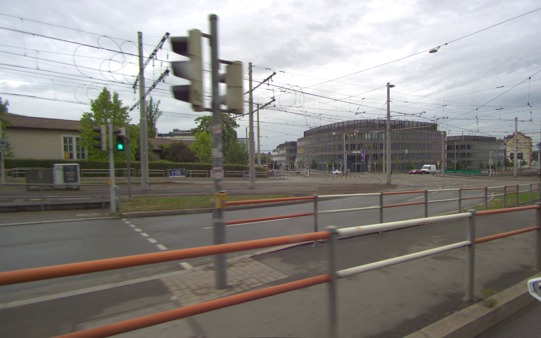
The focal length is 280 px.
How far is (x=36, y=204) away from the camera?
9.78 metres

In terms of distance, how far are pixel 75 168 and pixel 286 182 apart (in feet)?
54.2

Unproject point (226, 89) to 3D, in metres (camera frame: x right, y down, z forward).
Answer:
(-0.57, -0.97, 3.44)

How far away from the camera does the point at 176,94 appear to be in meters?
3.07

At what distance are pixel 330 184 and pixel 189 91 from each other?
23.3 m

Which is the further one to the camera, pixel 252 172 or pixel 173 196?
pixel 252 172

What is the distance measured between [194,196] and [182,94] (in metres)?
10.3

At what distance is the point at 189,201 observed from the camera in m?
11.5

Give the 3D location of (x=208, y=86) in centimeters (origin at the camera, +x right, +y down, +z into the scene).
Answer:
(-76, -95, 326)

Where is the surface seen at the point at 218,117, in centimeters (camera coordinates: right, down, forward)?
(-65, -61, 332)

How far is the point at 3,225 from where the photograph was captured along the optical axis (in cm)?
753

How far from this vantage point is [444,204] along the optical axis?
1315cm

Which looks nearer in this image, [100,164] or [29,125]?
[100,164]

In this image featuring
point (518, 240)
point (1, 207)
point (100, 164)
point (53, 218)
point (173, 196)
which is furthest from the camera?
point (100, 164)

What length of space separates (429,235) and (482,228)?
225 cm

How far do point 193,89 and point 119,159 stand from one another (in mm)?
33476

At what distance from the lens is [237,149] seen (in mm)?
50430

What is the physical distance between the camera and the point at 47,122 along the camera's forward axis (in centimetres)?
4195

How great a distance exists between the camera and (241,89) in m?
3.39

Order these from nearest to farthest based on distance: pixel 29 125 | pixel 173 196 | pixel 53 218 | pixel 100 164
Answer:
pixel 53 218, pixel 173 196, pixel 100 164, pixel 29 125

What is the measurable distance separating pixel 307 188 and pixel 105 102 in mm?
27173

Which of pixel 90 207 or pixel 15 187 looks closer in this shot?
pixel 90 207

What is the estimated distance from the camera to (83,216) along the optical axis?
8948 mm
